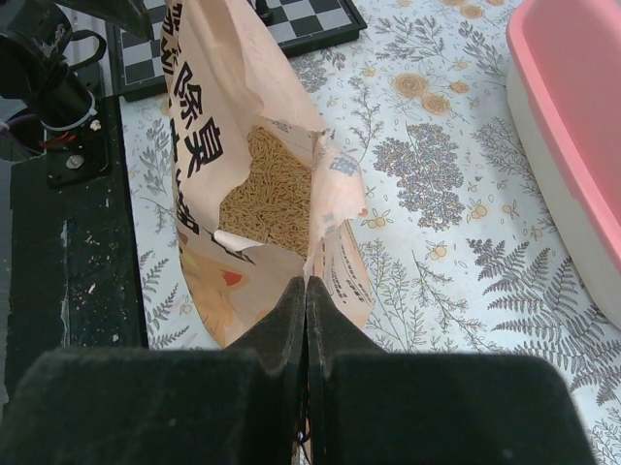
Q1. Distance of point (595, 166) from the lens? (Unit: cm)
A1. 26.8 cm.

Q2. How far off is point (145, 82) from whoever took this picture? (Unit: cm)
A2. 45.1 cm.

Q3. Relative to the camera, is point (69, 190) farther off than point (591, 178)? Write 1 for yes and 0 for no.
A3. 1

